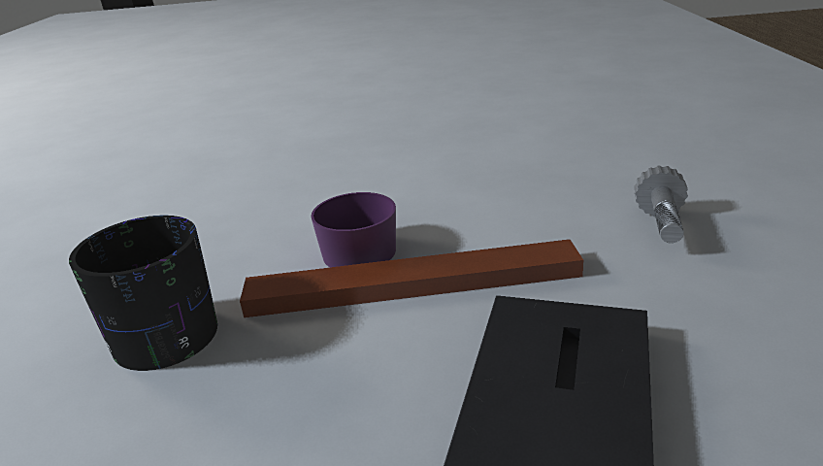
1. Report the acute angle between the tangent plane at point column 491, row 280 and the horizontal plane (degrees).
90
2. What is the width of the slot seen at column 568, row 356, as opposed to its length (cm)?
0.7
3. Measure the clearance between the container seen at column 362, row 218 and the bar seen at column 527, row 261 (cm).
0.7
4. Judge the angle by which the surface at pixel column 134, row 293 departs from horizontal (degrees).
88
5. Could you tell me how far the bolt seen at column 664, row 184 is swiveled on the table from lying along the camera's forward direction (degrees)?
15
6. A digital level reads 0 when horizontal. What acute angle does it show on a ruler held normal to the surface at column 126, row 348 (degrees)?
3
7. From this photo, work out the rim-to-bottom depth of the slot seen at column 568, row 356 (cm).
0.5
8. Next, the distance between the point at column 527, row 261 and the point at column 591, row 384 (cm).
9.5
